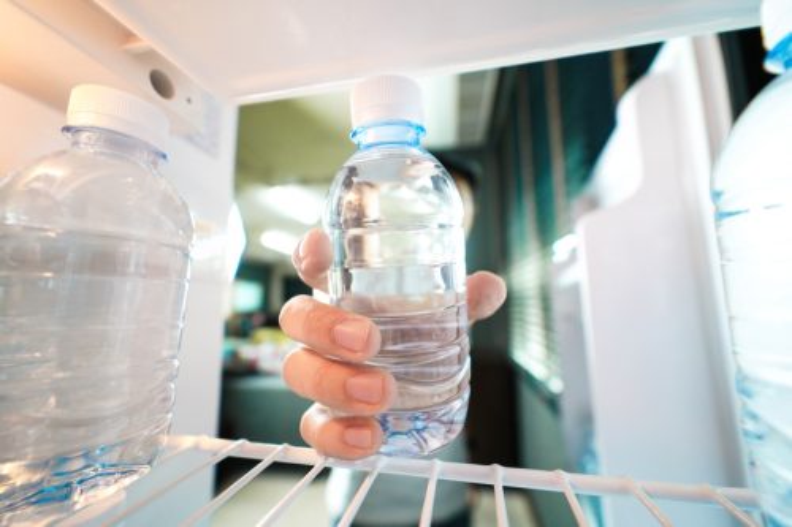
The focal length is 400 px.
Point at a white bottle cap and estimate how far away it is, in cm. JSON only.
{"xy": [118, 113], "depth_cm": 11.1}
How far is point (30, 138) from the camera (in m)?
0.128
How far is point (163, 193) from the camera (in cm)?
14.8
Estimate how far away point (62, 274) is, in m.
0.129
